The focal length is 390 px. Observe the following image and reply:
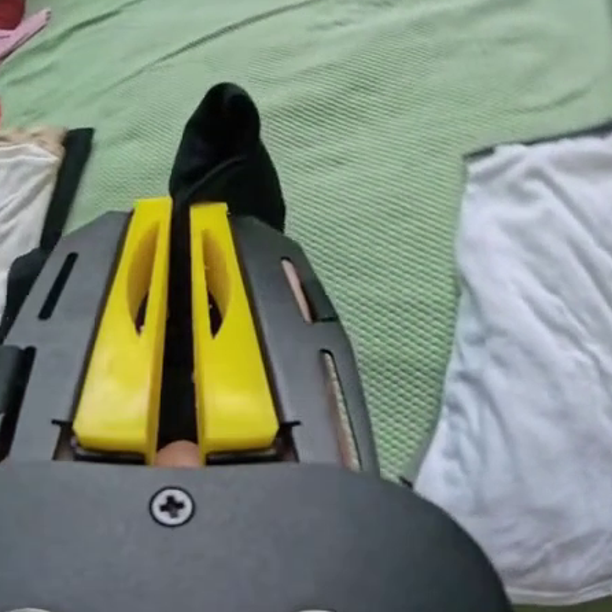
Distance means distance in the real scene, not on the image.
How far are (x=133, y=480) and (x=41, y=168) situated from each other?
511 millimetres

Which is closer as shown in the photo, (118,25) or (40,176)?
(40,176)

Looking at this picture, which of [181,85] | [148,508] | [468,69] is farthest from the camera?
[181,85]

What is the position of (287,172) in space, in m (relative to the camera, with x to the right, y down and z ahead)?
(-0.017, -0.150, 0.423)

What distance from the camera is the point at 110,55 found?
549mm

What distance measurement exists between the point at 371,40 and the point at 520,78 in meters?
0.204

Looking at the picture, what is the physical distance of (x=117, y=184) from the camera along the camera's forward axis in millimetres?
452

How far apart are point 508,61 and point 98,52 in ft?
2.361

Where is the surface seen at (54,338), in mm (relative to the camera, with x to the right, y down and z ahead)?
(-50, 9, 67)

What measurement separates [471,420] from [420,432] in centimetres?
5.5

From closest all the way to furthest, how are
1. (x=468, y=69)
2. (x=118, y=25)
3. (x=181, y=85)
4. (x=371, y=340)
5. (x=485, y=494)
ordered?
1. (x=485, y=494)
2. (x=371, y=340)
3. (x=468, y=69)
4. (x=181, y=85)
5. (x=118, y=25)

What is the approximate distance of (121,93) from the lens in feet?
1.652

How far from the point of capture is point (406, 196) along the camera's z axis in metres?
0.384

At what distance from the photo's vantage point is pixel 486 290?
0.307m

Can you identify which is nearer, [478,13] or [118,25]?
[478,13]

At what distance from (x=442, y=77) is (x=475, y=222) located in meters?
0.210

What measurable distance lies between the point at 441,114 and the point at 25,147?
1.795 feet

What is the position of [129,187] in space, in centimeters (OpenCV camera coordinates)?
(-22.8, -15.2, 44.9)

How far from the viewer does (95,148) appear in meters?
0.478

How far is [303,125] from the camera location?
0.432 meters

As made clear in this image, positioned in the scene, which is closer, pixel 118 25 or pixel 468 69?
pixel 468 69

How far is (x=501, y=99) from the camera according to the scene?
1.278 ft

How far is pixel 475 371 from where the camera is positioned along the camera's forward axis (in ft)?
0.981
